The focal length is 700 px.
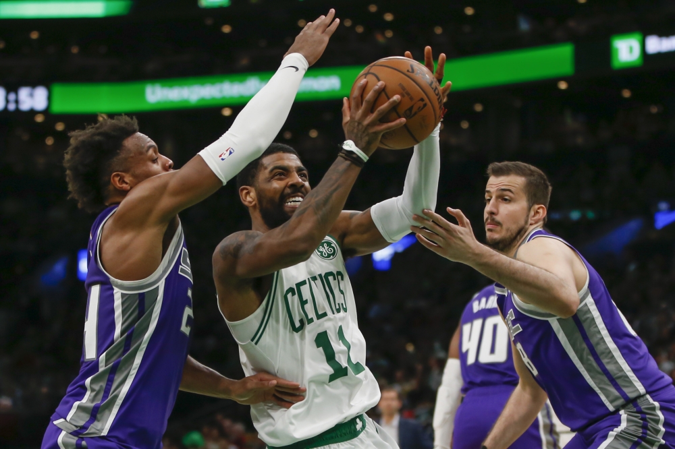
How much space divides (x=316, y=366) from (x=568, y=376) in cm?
121

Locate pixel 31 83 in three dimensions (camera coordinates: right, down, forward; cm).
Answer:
(-760, -350, 1747)

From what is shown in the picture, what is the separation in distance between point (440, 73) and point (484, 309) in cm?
247

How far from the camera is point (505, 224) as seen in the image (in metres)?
3.82

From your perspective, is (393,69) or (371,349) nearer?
(393,69)

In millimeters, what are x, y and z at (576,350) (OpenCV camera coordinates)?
(1134, 600, 3334)

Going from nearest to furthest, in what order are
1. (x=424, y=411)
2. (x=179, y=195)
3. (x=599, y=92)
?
(x=179, y=195), (x=424, y=411), (x=599, y=92)

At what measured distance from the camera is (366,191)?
20297 millimetres

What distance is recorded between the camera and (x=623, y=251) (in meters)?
16.0

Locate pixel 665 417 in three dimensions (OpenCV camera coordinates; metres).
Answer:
(1.50, 0.88, 3.21)

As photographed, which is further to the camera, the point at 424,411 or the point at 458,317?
the point at 458,317

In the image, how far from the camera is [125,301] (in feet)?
9.59

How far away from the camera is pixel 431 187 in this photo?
3.50 metres

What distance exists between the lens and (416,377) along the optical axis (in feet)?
43.2

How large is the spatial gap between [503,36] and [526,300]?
15.0 m

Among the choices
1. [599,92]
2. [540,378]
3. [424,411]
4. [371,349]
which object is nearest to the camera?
[540,378]

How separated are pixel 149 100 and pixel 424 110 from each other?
1617cm

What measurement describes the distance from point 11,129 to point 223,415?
13.2m

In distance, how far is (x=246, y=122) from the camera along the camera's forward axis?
2994 millimetres

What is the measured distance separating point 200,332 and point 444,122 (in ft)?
29.8

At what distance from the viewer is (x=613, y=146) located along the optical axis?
58.2ft

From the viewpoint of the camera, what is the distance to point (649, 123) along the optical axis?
59.6 ft

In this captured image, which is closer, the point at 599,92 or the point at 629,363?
the point at 629,363
